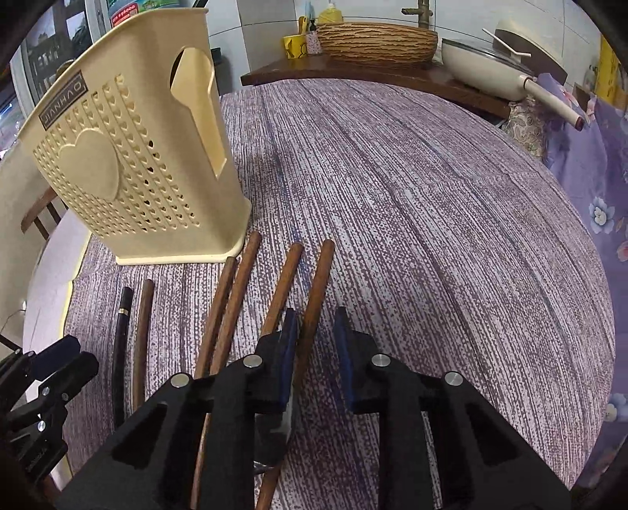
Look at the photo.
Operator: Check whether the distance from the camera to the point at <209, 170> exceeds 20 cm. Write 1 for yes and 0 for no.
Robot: 0
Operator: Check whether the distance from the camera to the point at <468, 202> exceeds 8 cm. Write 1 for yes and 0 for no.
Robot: 1
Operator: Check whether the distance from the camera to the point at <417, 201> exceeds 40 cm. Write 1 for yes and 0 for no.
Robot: 0
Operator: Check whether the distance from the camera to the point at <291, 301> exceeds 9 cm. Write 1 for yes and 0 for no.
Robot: 1
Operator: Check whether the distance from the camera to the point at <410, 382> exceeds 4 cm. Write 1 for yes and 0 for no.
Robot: 1
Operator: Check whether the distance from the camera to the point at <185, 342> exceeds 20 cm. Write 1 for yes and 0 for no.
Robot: 0
